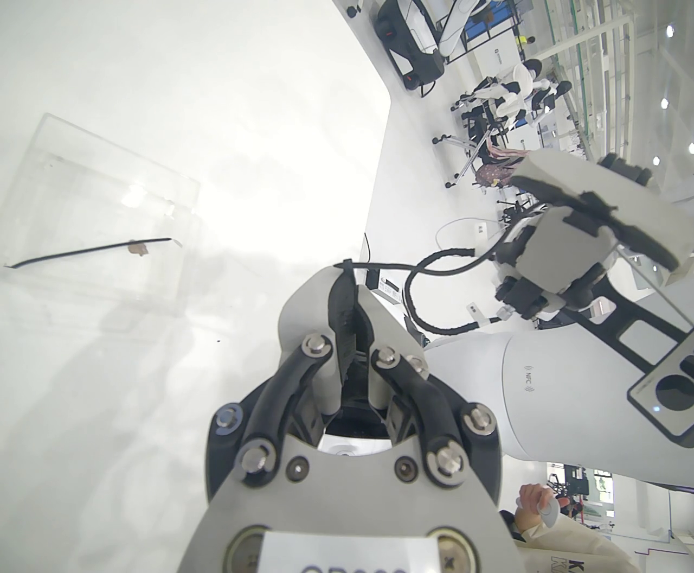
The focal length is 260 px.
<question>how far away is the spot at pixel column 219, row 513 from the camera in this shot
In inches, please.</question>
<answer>It's 2.0 in away.</answer>
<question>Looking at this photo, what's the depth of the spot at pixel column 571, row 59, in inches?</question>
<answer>Roughly 154.4 in.</answer>
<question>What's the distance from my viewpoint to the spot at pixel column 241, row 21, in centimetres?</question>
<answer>Its depth is about 28.5 cm.</answer>
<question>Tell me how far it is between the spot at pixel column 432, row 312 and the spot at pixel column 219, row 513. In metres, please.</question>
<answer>Roughly 2.284 m.</answer>
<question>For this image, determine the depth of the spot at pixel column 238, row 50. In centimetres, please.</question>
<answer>27.9 cm or so.</answer>
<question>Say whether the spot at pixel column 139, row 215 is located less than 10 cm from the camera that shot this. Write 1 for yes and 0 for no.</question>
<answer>0</answer>
